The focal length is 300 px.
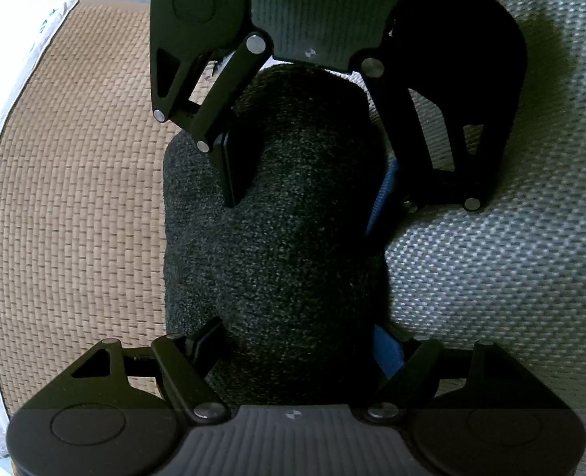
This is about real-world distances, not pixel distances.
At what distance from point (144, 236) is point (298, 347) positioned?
0.905ft

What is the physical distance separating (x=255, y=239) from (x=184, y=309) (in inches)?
2.47

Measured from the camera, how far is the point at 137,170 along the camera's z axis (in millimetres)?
324

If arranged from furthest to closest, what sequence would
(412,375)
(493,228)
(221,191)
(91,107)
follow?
(91,107), (221,191), (493,228), (412,375)

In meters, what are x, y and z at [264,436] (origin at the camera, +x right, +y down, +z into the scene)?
(-0.006, 0.042, 0.052)

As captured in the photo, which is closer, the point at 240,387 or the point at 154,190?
the point at 240,387

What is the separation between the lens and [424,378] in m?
0.072

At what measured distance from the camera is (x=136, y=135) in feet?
1.072

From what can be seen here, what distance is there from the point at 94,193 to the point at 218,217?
0.895 feet

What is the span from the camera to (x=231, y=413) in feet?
0.201

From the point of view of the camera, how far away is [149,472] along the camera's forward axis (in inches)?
1.45

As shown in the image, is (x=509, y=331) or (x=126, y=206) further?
(x=126, y=206)

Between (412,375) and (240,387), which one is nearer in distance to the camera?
(412,375)

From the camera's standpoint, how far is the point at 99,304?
30.1 cm

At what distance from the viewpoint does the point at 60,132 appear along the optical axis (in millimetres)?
295

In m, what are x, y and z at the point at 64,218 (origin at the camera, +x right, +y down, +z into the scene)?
(-0.295, -0.027, 0.295)

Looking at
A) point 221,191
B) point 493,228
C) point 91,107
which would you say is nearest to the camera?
point 493,228

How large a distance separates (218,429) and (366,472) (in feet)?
0.108

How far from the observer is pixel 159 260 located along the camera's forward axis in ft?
1.064

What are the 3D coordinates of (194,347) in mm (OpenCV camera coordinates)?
(-39, 43, 106)

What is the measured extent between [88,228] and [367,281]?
33.8cm

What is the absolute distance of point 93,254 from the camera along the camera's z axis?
303mm

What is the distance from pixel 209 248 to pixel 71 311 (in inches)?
11.59
